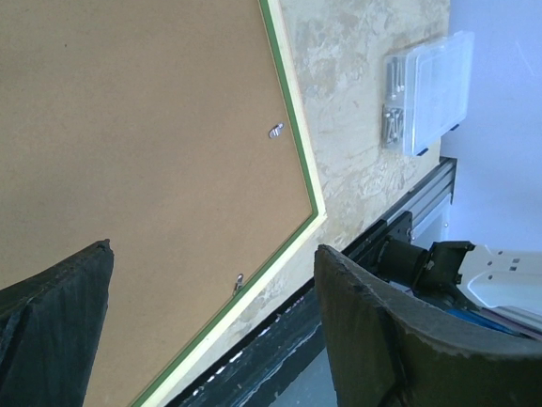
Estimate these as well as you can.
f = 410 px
Distance from the fingertips to the small metal fastener located at column 274, row 133: 9.7 in.
